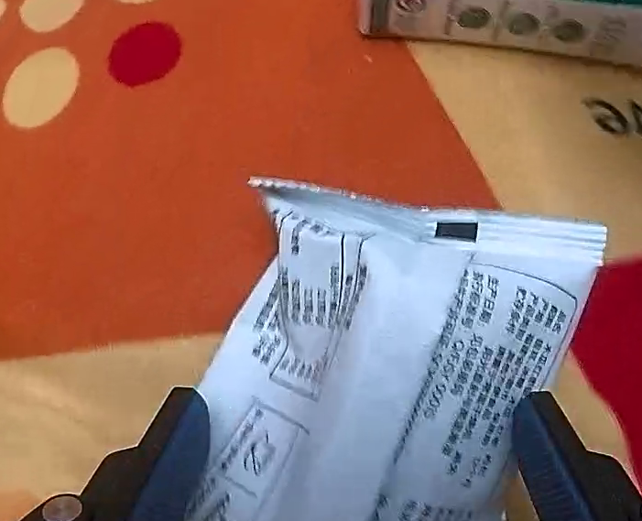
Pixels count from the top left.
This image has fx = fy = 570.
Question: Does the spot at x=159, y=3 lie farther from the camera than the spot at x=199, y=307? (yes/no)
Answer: Yes

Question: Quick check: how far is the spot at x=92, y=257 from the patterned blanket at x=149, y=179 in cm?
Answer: 2.9

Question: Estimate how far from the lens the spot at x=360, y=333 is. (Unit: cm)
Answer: 11.0

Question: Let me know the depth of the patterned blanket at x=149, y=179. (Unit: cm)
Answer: 16.3

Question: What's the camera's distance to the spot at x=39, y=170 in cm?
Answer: 16.6

